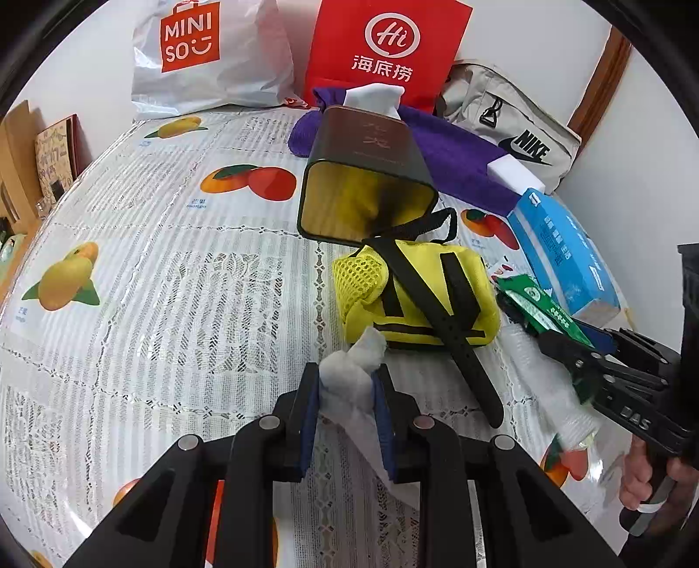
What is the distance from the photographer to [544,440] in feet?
0.435

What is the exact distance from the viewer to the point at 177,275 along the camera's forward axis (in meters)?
0.140

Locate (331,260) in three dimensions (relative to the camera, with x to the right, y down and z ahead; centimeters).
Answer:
(-0.9, -2.8, 17.3)

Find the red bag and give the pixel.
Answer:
(385, 48)

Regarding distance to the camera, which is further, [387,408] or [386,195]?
[386,195]

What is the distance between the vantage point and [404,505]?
101 mm

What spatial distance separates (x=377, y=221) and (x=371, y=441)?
0.128 meters

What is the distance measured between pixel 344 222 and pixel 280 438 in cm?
13.5

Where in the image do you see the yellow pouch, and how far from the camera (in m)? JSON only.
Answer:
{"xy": [435, 275], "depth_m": 0.162}

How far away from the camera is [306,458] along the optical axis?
6.7cm

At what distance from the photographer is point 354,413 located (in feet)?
0.342

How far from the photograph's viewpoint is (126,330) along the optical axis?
4.43 inches

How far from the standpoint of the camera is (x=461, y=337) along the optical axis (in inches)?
5.50

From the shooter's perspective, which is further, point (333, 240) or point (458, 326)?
point (333, 240)

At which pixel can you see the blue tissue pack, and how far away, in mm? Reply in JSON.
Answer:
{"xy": [564, 254], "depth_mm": 189}

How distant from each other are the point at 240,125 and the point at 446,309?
0.312m

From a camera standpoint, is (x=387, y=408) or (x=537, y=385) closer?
(x=387, y=408)

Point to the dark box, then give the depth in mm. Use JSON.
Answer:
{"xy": [367, 175], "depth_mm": 137}

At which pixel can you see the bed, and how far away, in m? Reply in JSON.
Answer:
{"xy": [153, 280], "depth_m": 0.134}

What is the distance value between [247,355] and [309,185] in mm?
100

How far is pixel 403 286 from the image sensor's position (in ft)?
0.468

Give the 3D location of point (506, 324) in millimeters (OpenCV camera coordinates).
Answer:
(124, 16, 180)
